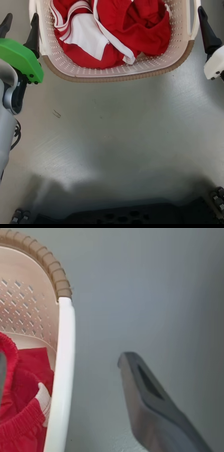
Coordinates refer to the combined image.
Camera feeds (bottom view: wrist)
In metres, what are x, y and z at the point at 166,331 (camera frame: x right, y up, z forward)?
(0.061, 0.009, 0.355)

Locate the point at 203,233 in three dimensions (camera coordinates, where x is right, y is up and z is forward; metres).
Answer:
(0.119, 0.142, 0.410)

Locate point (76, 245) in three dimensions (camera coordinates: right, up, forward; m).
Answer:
(-0.049, 0.132, 0.398)

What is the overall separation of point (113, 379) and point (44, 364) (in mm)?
80

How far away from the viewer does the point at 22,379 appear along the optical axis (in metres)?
0.25

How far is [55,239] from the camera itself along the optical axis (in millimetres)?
400

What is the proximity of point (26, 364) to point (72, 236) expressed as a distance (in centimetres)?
20.9

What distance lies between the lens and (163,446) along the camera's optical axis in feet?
0.26

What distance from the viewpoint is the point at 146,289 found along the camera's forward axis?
37.5 centimetres

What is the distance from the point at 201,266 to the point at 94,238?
0.14 m

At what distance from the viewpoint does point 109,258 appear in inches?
15.46

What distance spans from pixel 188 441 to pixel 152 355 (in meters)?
0.27

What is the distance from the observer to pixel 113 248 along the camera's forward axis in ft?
1.31

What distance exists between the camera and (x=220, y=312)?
367mm

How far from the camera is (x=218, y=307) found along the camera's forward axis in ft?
1.21

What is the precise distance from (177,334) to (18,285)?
0.20 metres

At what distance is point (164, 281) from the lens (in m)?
0.38
